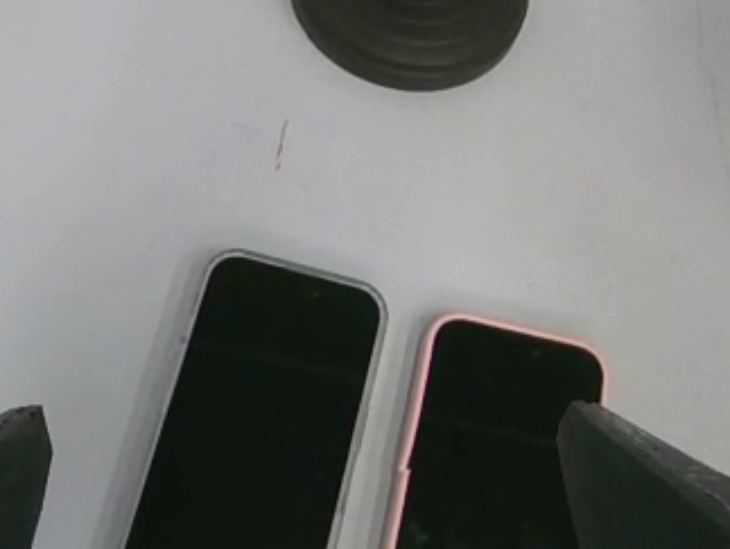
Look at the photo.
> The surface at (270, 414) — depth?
about 331 millimeters
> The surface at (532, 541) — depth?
about 331 millimeters
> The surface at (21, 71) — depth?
about 378 millimeters
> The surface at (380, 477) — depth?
about 340 millimeters
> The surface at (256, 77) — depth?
about 397 millimeters
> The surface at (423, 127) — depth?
about 401 millimeters
